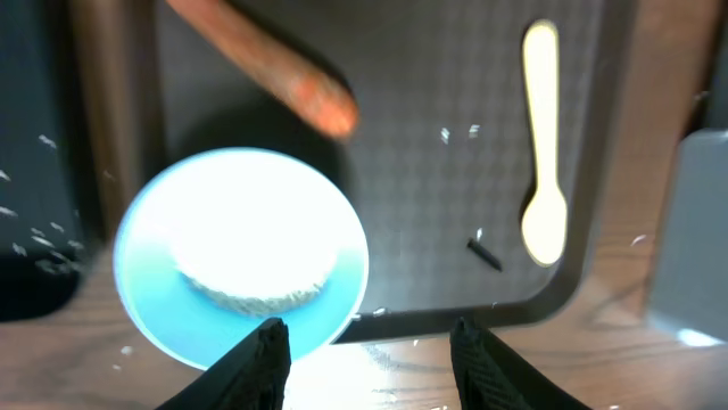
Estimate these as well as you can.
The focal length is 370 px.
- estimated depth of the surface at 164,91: 19.8 cm
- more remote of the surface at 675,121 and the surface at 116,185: The surface at 675,121
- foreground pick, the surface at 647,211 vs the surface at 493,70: The surface at 493,70
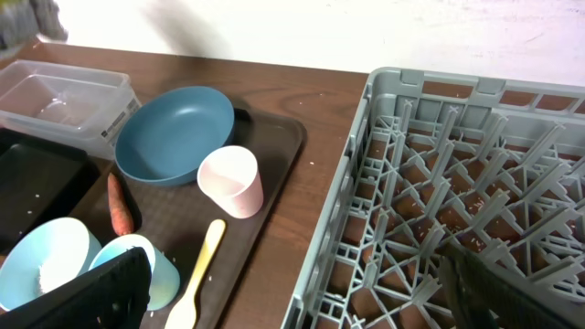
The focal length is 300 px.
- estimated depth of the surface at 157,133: 53.3 cm
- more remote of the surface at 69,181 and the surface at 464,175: The surface at 69,181
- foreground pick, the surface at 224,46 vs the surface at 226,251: The surface at 226,251
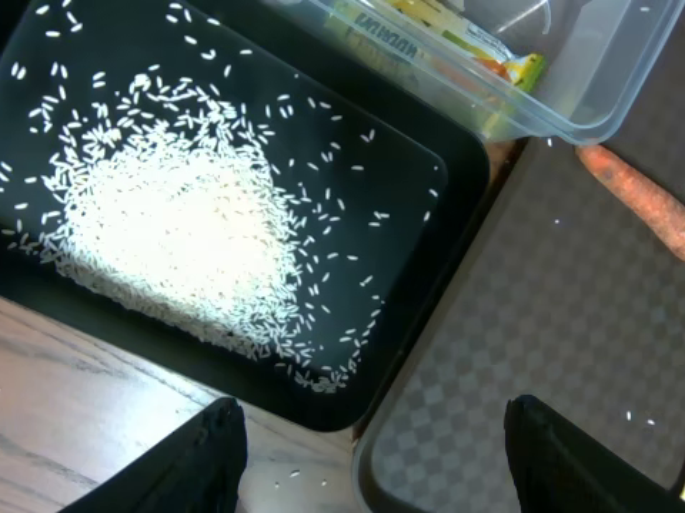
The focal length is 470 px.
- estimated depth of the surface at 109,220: 26.7 cm
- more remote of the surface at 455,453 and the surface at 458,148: The surface at 455,453
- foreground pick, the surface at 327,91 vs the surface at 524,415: The surface at 524,415
